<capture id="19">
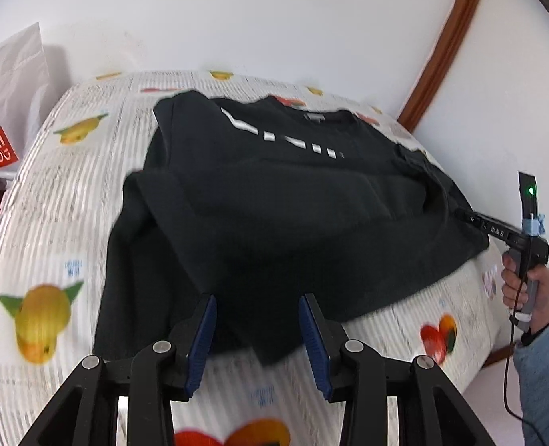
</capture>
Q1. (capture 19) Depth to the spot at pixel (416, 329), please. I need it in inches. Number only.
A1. 7.7

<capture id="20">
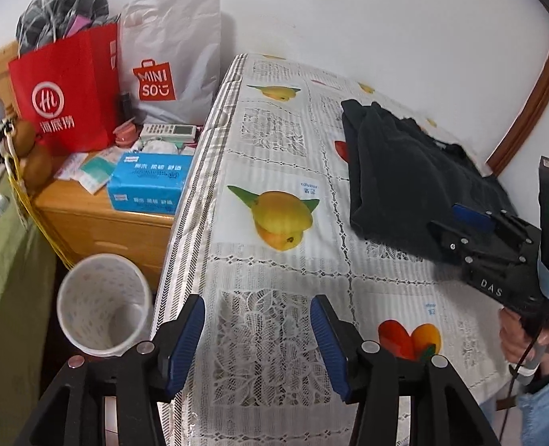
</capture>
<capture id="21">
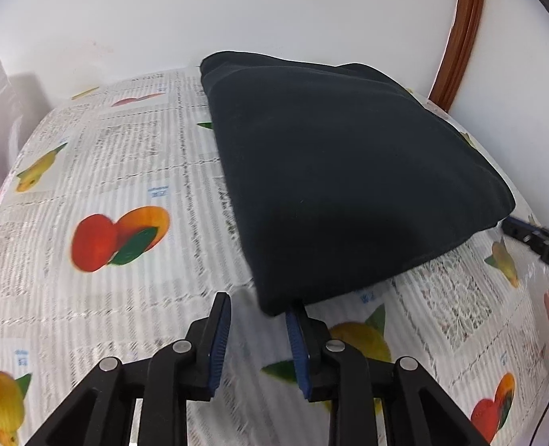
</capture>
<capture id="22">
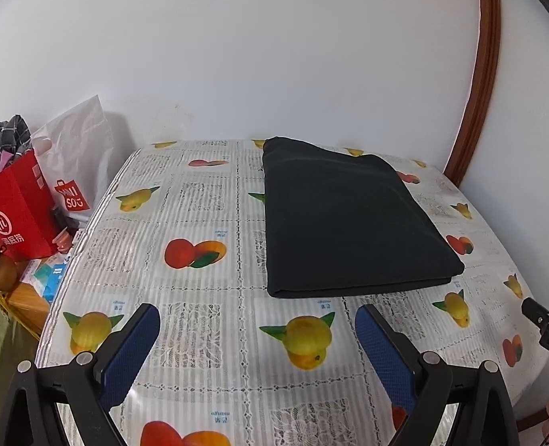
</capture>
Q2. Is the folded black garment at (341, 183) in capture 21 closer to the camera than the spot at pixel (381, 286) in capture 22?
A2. Yes

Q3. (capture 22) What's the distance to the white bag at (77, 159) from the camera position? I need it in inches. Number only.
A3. 16.0

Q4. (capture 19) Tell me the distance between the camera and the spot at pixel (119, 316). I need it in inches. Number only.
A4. 4.4

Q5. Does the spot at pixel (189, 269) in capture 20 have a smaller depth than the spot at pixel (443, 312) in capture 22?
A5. Yes

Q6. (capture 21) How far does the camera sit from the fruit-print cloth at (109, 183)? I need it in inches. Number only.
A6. 7.1

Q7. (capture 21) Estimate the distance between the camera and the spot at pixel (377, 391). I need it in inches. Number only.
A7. 2.5

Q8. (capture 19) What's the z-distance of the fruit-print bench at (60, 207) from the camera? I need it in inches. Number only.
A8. 6.2

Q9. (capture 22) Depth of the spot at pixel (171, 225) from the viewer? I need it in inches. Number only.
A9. 13.5

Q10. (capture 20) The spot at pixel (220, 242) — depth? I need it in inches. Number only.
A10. 6.5

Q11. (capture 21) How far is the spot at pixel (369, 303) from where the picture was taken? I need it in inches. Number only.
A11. 5.6

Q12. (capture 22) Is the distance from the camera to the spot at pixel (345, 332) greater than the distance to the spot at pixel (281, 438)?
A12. Yes

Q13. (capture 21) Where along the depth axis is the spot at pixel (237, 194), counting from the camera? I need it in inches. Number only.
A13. 5.8

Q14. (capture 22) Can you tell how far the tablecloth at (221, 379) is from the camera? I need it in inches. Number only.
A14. 7.4

